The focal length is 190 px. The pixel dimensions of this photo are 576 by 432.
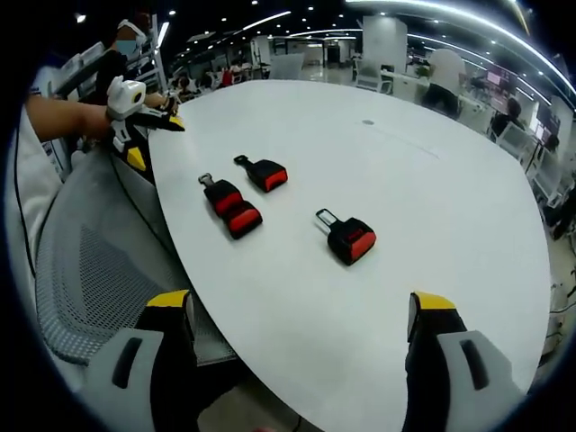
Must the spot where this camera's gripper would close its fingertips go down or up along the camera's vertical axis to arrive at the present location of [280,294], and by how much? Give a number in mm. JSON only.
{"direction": "down", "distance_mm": 30}

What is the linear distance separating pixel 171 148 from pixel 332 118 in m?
0.568

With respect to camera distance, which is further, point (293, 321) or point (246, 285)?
point (246, 285)

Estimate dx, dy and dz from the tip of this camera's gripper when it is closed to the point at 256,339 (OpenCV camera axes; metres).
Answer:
(-0.042, 0.071, 0.043)

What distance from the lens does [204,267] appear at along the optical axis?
0.766 feet

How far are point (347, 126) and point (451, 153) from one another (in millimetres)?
377

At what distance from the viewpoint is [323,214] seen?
0.282 meters

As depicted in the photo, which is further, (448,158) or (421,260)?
(448,158)

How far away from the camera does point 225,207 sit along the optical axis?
0.914 feet

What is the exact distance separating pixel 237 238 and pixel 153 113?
1.116ft

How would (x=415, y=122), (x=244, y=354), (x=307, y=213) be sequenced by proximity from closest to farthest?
(x=244, y=354)
(x=307, y=213)
(x=415, y=122)

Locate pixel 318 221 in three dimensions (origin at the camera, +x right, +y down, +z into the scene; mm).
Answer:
(38, 11, 281)

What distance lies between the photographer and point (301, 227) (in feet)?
0.901

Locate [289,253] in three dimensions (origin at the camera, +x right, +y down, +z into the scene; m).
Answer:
(-0.005, 0.050, 0.245)

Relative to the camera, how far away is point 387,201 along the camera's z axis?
0.303 meters

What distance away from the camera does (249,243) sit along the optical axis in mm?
259

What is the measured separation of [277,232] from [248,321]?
0.427ft

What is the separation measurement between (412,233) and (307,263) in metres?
0.170

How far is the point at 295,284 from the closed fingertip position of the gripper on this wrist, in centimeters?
9.1

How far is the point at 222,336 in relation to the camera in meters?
0.172

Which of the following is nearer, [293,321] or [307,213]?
[293,321]

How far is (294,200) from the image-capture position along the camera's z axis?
1.034 ft

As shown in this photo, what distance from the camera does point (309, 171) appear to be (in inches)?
14.69

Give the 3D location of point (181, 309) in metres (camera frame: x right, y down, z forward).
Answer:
(-0.056, 0.047, 0.074)

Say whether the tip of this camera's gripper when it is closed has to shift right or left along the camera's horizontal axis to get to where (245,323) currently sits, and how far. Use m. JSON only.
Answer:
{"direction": "left", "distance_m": 0.057}

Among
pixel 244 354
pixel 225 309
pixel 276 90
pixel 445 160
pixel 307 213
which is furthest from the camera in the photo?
pixel 276 90
